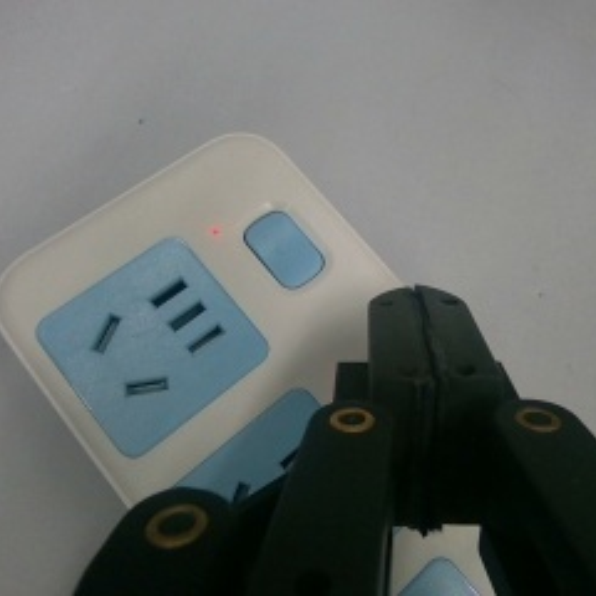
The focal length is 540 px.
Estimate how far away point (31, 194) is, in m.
0.145
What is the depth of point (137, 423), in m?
0.103
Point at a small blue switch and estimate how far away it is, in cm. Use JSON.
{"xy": [284, 249], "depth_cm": 11.9}
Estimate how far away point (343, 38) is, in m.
0.177
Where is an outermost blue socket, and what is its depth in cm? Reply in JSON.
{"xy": [152, 341], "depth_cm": 10.8}
